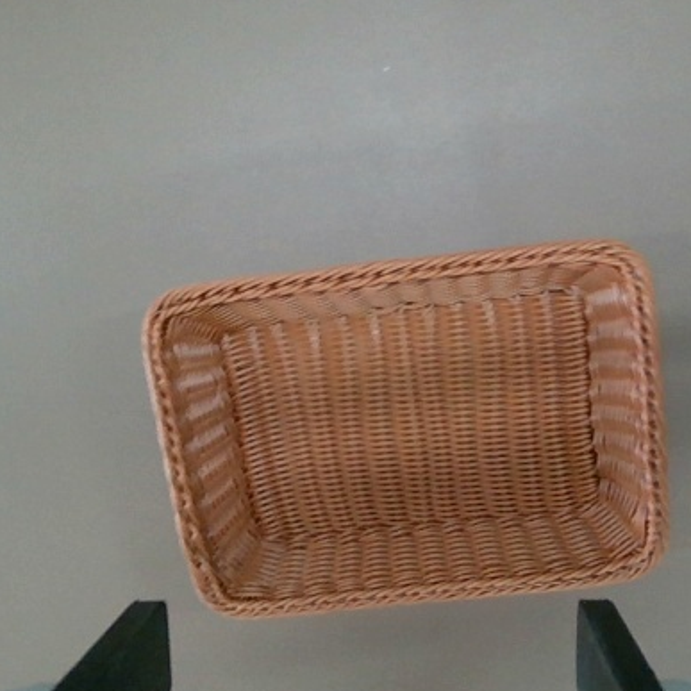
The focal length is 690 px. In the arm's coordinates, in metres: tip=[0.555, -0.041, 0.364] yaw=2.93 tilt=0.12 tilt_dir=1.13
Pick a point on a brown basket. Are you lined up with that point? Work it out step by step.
Brown basket: pixel (434, 427)
Spot straight below the gripper: (417, 337)
Offset right in the picture: about 0.012 m
Offset up in the picture: about -0.070 m
Picture right, in the arm's axes = (cos(yaw), sin(yaw)) = (cos(2.93), sin(2.93)) = (-0.978, 0.210)
Picture up, in the arm's axes = (-sin(yaw), cos(yaw)) = (-0.210, -0.978)
Move = offset right * picture right + offset up * picture up = 0.012 * (-0.978, 0.210) + (-0.070) * (-0.210, -0.978) = (0.003, 0.071) m
Target = tip + move = (0.555, -0.041) + (0.003, 0.071) = (0.558, 0.030) m
Distance to move = sqrt(0.003^2 + 0.071^2) = 0.071 m
Lined up (within 0.02 m)? 0.071 >= 0.02, so no
